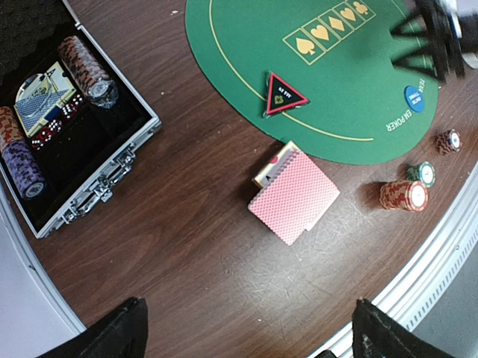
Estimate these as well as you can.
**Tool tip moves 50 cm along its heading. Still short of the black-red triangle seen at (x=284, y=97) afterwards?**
No.

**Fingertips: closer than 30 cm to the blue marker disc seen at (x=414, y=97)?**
No.

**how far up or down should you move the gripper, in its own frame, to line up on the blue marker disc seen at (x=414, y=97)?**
Up by 8.3 cm.

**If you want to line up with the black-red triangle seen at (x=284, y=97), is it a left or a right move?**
right

